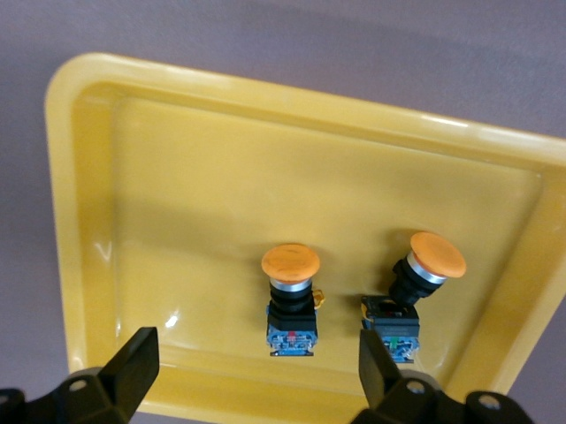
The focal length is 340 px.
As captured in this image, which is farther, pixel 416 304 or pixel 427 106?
pixel 416 304

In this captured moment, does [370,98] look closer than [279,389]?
Yes

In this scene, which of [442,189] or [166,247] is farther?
[166,247]

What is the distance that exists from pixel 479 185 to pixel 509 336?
0.11 metres

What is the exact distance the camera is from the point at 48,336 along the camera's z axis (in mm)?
285

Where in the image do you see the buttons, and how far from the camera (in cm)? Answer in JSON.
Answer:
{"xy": [292, 320], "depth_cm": 23.2}

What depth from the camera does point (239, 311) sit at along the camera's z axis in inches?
10.56

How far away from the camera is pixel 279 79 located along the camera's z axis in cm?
20.4

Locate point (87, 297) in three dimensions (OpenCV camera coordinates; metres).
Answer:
(-0.140, 0.060, 0.241)

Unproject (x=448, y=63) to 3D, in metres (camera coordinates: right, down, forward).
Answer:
(0.095, -0.088, 0.198)

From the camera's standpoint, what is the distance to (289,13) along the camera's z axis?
190 millimetres

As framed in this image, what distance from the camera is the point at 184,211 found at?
0.780 ft

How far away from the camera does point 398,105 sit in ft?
0.68

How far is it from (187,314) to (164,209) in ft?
0.29

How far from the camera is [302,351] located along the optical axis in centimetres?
24.3

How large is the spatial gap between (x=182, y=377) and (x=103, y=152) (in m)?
0.19

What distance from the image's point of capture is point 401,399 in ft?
0.32
